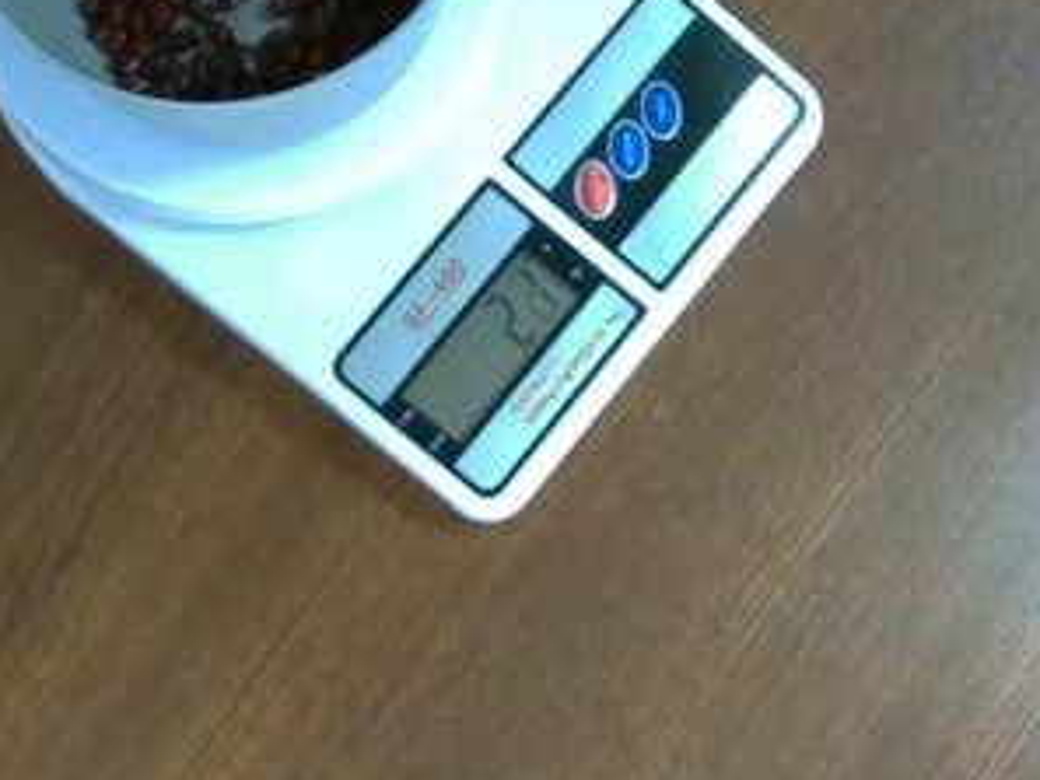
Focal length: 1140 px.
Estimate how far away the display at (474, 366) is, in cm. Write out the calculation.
True size ≈ 5.1 cm
Endpoints: (432, 418), (553, 273)
Size in pixels = √((553 - 432)² + (418 - 273)²) = 189 px
Depth = focal length · true size / size in pixels = 1140 · 5.1 / 189 = 30.8 cm
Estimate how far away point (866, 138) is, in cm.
32.8
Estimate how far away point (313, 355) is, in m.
0.30
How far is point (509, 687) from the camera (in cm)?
31.2
